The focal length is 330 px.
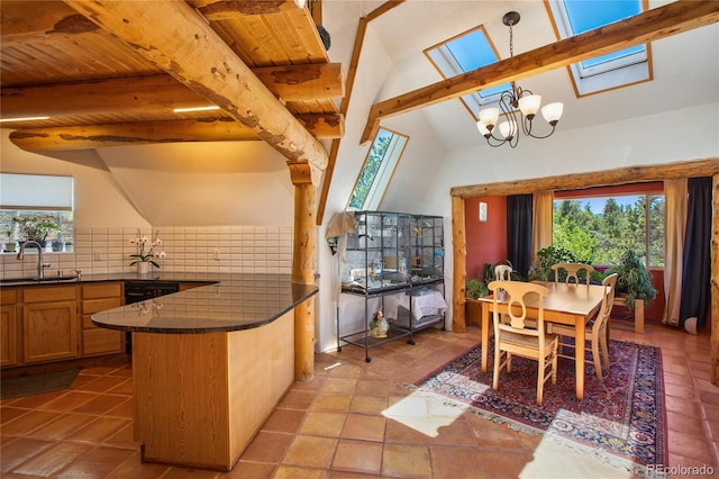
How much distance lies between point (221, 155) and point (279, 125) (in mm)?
1581

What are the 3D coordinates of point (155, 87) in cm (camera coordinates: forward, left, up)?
(226, 140, 105)

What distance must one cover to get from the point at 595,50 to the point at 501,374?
8.92 feet

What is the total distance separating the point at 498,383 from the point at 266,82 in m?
3.00

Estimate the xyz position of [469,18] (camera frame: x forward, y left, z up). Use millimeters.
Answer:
(2723, -910, 1834)

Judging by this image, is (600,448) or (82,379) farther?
(82,379)

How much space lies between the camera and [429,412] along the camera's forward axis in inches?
96.9

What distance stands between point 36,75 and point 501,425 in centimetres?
405

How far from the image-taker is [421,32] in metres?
2.88

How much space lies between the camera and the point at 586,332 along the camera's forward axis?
10.1 feet

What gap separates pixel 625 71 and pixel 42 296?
591 cm

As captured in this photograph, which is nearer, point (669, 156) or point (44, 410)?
point (44, 410)

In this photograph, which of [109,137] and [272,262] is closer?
[109,137]

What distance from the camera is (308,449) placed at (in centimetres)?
202

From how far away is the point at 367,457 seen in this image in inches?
76.8

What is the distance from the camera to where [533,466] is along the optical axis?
189 cm

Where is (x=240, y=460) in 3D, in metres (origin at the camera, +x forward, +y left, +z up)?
(1.91, 0.69, -1.29)

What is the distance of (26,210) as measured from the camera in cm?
345

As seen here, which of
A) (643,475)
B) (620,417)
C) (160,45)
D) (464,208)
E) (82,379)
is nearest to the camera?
(160,45)

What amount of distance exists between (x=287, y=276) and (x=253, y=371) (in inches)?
63.5

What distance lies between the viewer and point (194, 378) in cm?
183

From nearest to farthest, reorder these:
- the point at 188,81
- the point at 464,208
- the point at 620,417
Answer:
the point at 188,81, the point at 620,417, the point at 464,208

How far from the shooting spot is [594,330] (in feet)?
9.53
